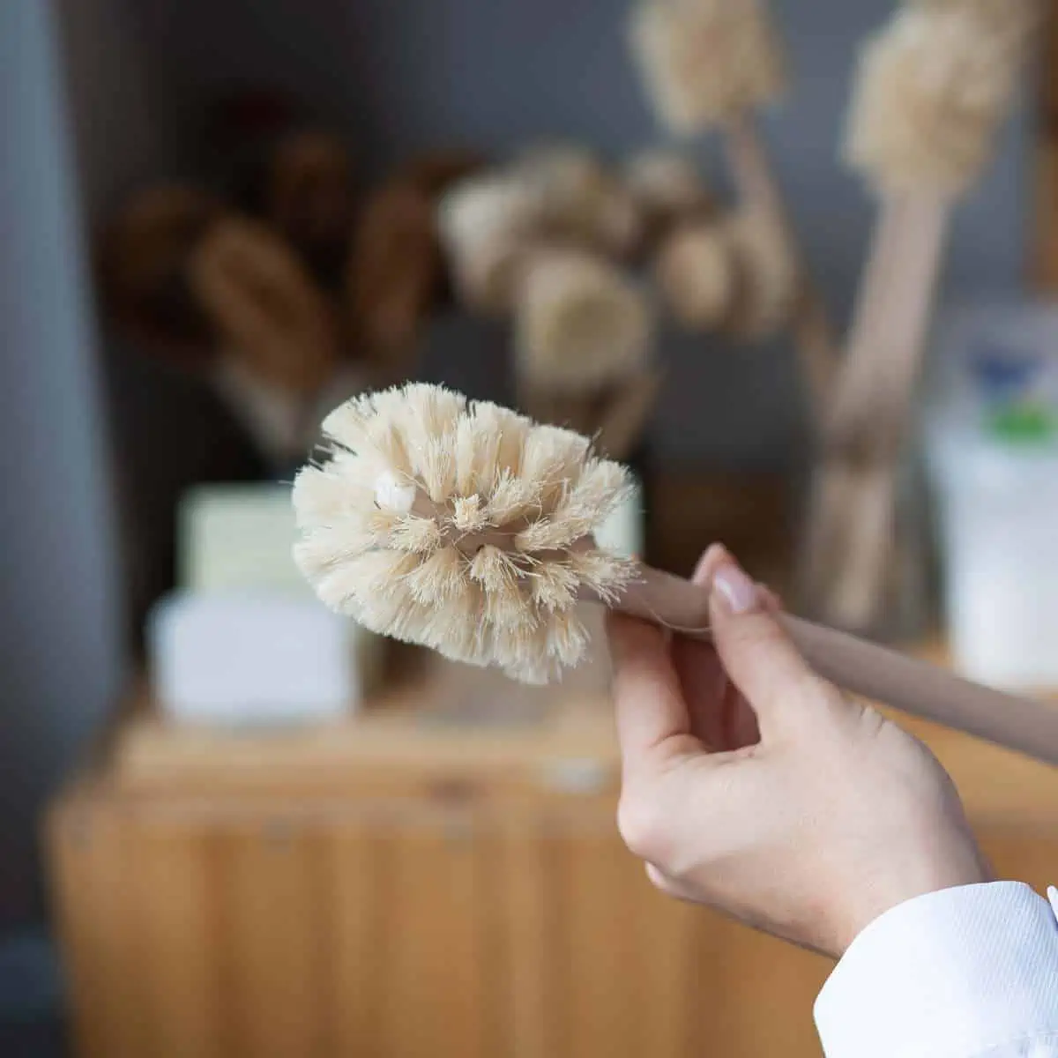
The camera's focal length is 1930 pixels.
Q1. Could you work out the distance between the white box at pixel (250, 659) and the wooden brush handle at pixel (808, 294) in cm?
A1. 37.0

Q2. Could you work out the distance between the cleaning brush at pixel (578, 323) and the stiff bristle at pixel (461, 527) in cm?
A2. 34.4

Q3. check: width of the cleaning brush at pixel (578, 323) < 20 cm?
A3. Yes

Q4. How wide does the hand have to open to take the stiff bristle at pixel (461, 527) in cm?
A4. 8.7

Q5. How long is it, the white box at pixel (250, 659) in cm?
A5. 11.4

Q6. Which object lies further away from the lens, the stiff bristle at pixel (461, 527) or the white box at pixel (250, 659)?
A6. white box

